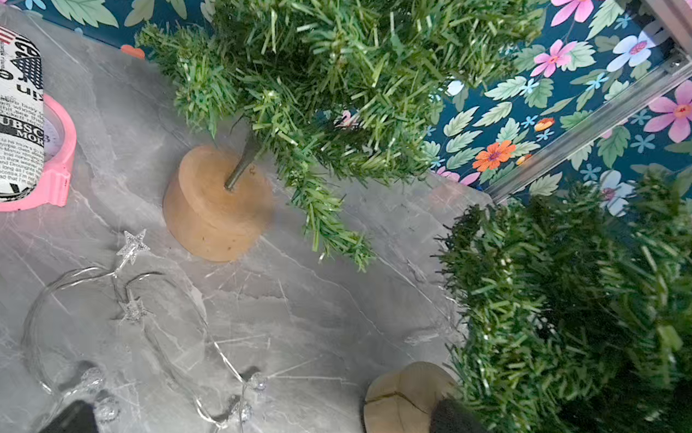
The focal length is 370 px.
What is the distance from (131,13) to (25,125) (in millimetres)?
274

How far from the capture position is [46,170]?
0.250 meters

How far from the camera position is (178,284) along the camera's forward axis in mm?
320

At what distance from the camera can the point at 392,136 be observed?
9.19 inches

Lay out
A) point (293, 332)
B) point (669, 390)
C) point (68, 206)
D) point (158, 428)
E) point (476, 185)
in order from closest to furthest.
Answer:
point (669, 390) < point (158, 428) < point (68, 206) < point (293, 332) < point (476, 185)

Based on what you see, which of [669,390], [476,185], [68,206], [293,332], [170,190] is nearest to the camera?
[669,390]

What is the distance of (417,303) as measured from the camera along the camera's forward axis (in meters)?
0.549

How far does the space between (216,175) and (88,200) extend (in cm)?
12.2

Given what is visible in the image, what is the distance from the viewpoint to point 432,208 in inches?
29.35

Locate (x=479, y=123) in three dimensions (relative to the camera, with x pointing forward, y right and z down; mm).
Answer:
(796, 253, -175)

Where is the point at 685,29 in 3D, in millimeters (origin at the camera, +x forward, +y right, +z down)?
(706, 524, -281)

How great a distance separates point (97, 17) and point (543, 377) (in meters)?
0.562

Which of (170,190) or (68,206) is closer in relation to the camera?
(68,206)

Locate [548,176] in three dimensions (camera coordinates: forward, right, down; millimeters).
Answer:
(938, 440, -85)

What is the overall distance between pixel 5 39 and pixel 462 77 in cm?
35.3

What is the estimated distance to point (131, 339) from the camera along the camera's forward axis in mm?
269

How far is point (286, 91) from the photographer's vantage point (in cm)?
23.6

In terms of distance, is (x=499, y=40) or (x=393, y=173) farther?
(x=393, y=173)

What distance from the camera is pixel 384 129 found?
23.8 centimetres

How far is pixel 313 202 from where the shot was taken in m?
0.263

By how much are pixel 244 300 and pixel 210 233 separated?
75 millimetres

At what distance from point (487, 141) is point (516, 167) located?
0.146 meters

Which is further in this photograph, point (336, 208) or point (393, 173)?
point (393, 173)
